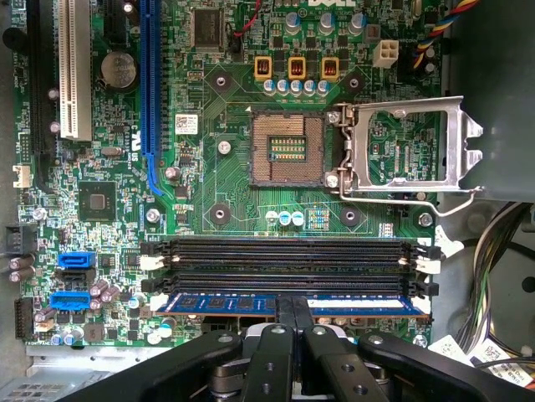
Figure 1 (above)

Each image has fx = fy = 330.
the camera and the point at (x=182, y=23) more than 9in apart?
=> no
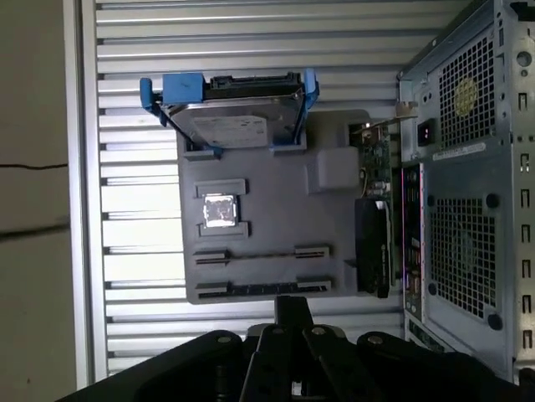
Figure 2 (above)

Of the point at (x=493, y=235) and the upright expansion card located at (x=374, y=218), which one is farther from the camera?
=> the upright expansion card located at (x=374, y=218)
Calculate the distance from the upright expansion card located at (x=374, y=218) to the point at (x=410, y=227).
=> 2.7in
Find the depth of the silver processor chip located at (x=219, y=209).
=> 13.9in
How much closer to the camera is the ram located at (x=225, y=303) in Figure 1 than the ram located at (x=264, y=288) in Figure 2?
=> 7.5in
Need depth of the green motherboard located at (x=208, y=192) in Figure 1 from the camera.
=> 7.5in
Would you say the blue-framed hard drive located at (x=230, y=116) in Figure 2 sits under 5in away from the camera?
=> no
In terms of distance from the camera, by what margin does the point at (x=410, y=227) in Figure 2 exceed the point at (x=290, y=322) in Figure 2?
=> 8.5in
